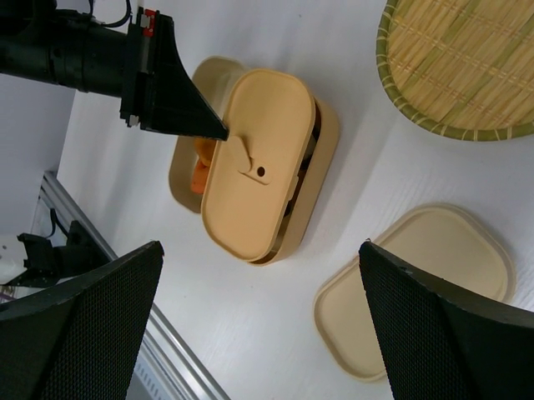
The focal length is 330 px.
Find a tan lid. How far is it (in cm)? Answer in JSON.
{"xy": [269, 117], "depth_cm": 32.6}
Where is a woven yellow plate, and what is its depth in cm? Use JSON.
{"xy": [455, 58], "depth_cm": 26.4}
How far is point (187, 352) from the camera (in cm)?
48.5
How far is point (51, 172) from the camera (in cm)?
80.5
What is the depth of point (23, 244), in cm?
53.7
